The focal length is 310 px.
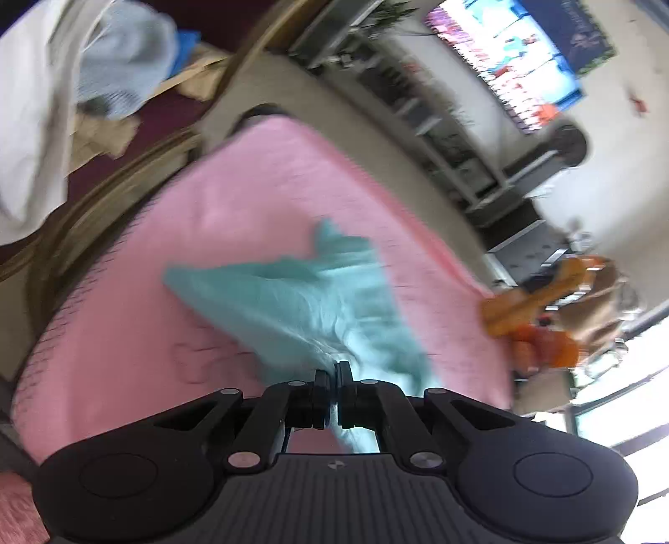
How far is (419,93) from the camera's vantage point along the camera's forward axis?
1.722 metres

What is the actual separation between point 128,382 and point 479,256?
228.2 centimetres

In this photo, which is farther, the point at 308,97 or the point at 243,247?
the point at 308,97

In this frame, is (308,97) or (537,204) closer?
(308,97)

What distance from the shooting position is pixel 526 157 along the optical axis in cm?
187.2

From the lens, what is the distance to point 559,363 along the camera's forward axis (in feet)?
1.904

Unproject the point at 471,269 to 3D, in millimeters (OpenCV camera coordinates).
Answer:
(862, -188, 1860)

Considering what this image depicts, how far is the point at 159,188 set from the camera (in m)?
0.273

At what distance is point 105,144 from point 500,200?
2458 mm

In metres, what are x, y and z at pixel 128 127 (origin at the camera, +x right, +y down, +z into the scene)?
(-0.157, -0.130, 0.175)

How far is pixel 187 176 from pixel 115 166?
9.6cm

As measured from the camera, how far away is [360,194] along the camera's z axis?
0.508 m

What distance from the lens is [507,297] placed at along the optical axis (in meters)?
0.582

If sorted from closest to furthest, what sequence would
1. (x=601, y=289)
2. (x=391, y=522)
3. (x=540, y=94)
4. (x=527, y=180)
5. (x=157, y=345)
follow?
1. (x=391, y=522)
2. (x=157, y=345)
3. (x=601, y=289)
4. (x=540, y=94)
5. (x=527, y=180)

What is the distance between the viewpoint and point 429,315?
0.478 meters

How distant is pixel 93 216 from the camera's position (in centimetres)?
19.2

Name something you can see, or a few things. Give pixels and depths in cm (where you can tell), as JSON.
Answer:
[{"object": "plush toy", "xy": [531, 306], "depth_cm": 53.4}, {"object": "pink blanket", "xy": [233, 201], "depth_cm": 32.1}, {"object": "light teal garment", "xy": [300, 301]}]

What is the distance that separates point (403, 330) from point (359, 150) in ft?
4.892
